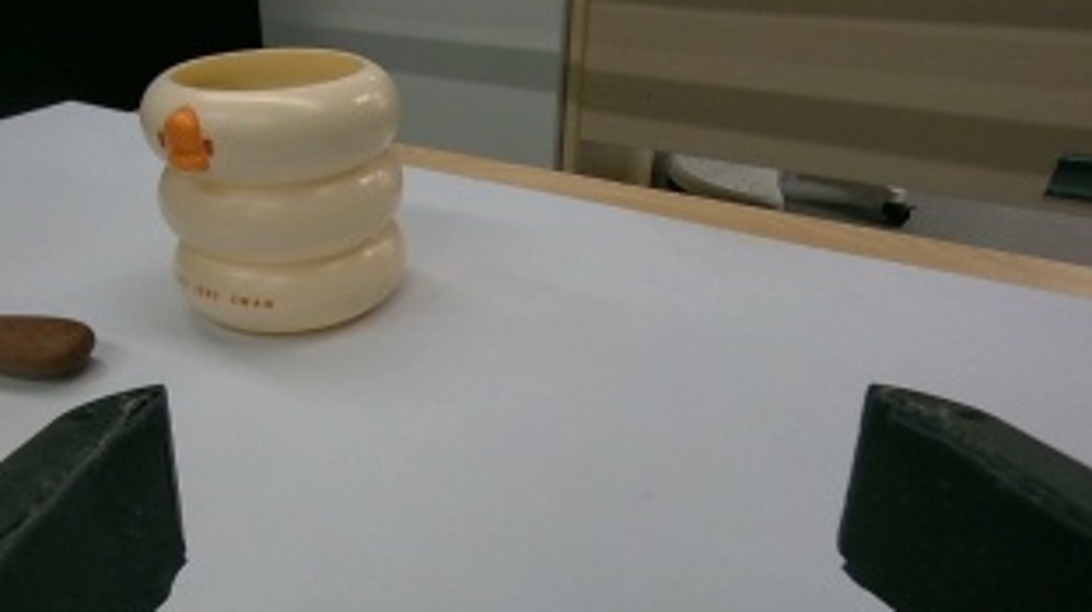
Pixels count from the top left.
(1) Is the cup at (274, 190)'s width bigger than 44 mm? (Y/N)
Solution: Y
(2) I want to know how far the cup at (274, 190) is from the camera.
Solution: about 28.5 cm
